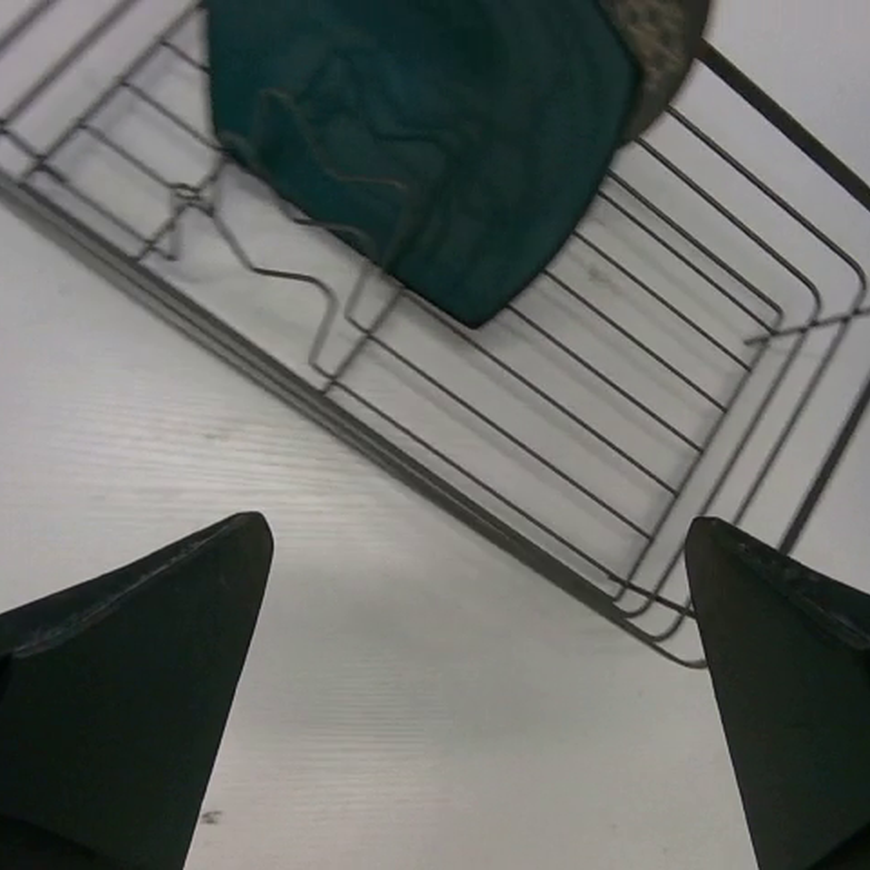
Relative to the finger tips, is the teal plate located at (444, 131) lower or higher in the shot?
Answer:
higher
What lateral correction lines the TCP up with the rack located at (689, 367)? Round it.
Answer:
right 5 in
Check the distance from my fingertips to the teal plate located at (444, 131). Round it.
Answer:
approx. 8 in
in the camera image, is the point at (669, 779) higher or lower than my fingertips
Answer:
lower
